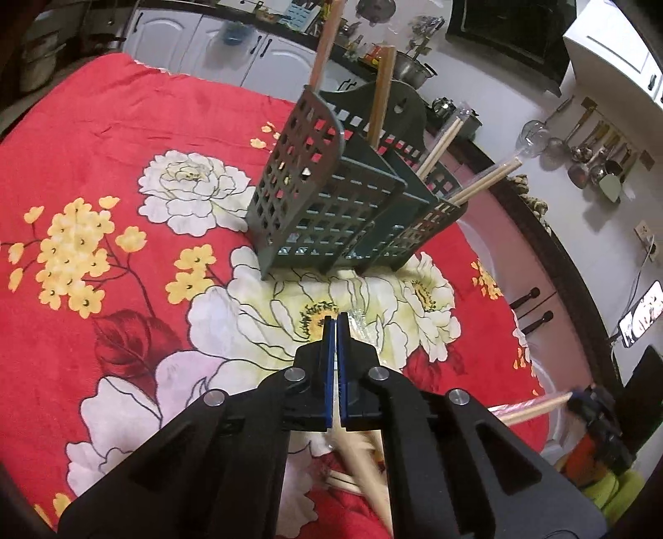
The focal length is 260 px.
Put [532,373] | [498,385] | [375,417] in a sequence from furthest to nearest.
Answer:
[532,373]
[498,385]
[375,417]

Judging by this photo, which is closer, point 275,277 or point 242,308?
point 242,308

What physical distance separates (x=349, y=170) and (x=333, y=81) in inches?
53.56

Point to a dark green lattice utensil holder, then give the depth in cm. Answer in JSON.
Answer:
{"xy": [344, 207], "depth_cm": 16.1}

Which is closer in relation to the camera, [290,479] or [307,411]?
[307,411]

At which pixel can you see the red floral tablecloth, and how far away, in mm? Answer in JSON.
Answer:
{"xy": [124, 166], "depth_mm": 157}

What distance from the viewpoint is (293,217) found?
151 millimetres

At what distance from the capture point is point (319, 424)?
6.3cm

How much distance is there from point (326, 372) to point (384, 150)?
0.208 m

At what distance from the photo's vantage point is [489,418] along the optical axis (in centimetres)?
5.2

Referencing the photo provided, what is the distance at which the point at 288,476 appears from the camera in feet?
0.341

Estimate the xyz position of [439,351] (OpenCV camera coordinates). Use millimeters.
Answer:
(114, 92, 240)

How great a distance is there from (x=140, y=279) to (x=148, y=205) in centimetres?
6.5

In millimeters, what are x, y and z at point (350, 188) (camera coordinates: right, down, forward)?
(12, -45, 147)

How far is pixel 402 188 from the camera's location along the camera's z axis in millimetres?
159

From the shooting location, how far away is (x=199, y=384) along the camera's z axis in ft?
0.371

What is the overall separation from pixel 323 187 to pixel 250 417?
0.117m

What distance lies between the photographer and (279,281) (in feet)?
0.608

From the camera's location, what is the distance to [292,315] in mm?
174
